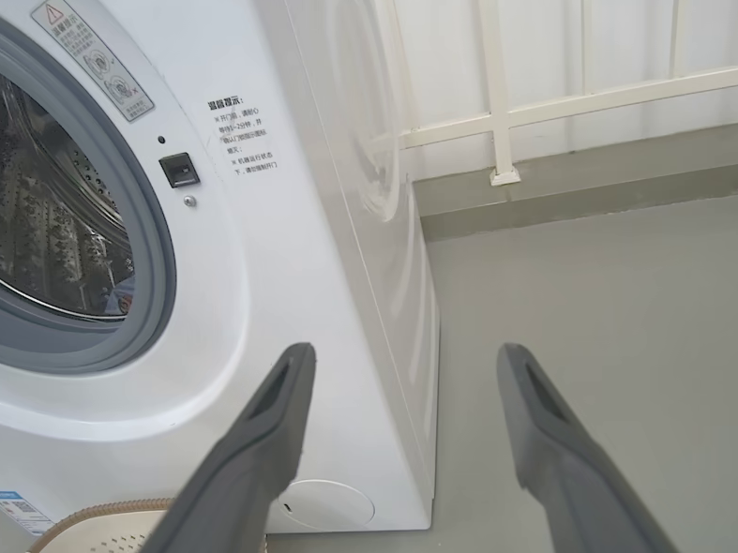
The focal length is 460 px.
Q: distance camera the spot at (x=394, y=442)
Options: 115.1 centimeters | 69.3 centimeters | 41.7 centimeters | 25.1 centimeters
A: 41.7 centimeters
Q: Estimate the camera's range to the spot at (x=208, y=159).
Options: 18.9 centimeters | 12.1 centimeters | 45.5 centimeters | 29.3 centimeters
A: 29.3 centimeters
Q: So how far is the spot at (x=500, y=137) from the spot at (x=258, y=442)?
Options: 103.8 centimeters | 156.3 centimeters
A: 103.8 centimeters
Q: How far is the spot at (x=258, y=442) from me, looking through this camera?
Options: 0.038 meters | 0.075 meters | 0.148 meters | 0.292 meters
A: 0.075 meters
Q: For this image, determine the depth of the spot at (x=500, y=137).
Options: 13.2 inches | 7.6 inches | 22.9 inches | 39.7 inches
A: 39.7 inches
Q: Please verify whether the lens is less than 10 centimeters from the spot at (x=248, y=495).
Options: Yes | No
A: Yes
